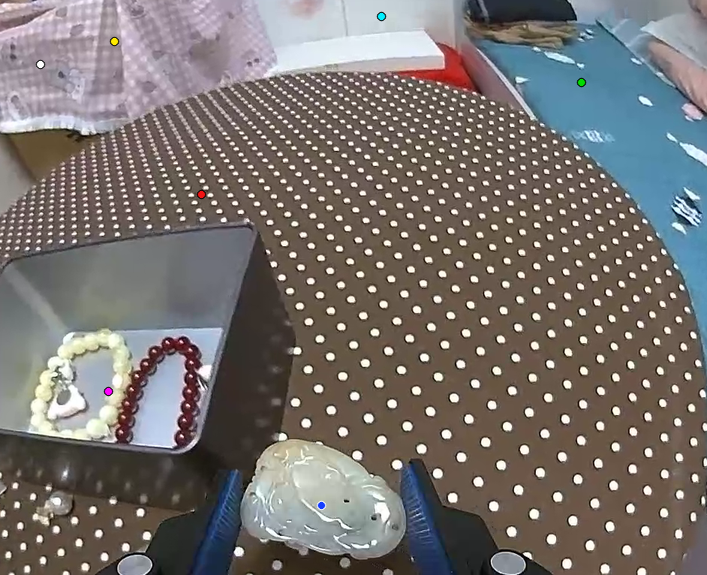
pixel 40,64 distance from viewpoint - 75.4 centimeters
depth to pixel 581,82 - 104.5 centimeters
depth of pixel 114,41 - 74.3 centimeters
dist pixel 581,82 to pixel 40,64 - 128.4 centimeters
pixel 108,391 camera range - 20.2 centimeters
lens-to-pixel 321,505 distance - 10.5 centimeters
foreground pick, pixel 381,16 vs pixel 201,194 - pixel 201,194
